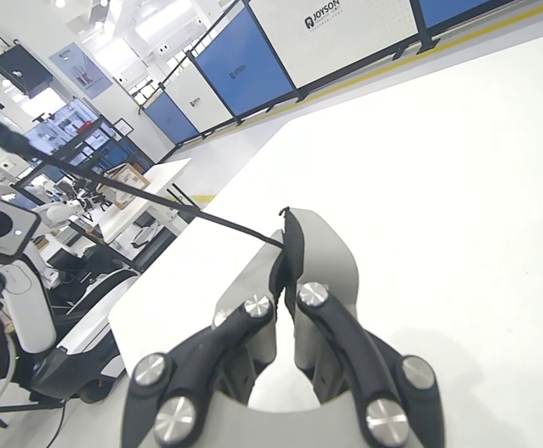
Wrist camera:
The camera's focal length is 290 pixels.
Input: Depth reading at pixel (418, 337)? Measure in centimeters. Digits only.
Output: 17.2
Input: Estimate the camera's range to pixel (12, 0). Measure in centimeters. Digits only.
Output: 377.8
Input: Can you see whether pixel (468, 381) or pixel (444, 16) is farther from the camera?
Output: pixel (444, 16)
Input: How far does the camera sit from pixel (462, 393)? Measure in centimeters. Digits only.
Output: 13.9
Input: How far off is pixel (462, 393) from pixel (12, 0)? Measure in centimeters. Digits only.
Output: 573.8
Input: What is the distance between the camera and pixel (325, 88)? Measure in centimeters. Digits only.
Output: 271.7
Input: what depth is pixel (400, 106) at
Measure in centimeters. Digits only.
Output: 40.0
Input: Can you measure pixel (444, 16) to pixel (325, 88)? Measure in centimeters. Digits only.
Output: 108.0
